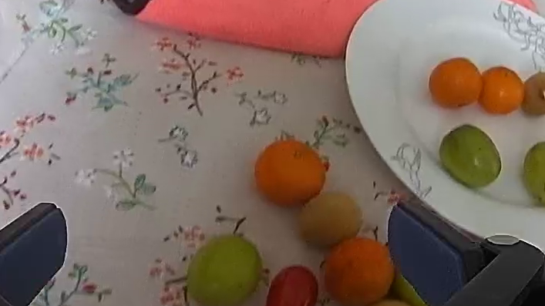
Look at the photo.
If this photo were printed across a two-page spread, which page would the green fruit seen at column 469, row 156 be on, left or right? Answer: right
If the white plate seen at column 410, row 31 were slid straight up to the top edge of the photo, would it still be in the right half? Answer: yes
